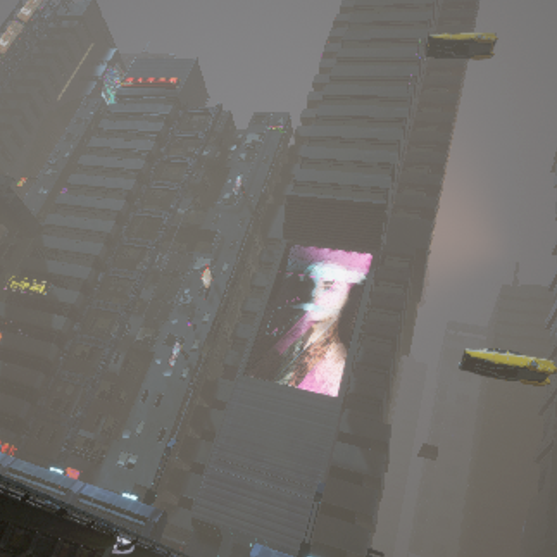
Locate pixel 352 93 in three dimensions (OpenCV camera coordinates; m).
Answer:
(7.25, -19.27, 60.51)

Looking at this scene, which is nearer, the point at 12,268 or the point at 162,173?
the point at 12,268

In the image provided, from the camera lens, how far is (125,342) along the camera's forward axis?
175 ft

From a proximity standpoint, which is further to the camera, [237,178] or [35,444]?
[237,178]

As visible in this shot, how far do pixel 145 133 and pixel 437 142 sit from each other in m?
32.9

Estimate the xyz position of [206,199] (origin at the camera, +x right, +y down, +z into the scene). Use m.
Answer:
(-9.03, -9.44, 65.79)

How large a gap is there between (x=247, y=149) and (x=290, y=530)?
41623 millimetres

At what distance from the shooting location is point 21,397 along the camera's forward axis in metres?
48.5

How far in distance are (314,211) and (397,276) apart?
10.0m

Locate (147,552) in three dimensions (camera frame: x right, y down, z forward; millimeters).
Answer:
(-5231, 10824, 20812)

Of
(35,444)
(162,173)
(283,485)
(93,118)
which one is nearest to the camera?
(283,485)

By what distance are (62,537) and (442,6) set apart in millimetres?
78254

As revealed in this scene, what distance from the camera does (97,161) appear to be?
209 ft

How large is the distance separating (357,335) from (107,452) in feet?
80.2

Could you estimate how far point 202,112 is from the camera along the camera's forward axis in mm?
66981

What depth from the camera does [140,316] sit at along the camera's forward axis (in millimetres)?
54721

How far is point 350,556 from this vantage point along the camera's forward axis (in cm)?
4492

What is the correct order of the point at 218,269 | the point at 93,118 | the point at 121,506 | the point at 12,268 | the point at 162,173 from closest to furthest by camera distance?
the point at 121,506 → the point at 218,269 → the point at 12,268 → the point at 162,173 → the point at 93,118

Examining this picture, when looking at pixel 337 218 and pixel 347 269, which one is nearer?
pixel 337 218

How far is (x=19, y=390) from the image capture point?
49.0 meters

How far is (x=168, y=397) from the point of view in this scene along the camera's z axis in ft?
162

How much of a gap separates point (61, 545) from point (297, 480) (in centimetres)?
2943

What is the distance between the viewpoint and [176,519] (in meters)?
45.0
